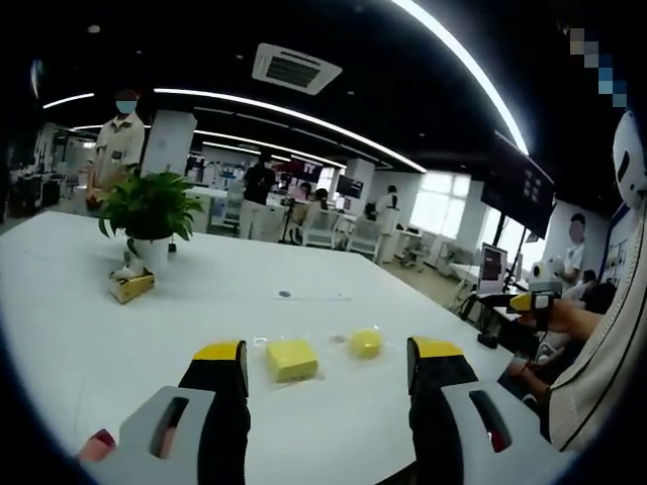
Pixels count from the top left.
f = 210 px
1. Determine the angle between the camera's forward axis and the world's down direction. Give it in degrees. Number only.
77
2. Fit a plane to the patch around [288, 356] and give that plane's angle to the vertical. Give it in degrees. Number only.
89
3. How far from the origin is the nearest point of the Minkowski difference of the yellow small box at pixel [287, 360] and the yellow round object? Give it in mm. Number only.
128
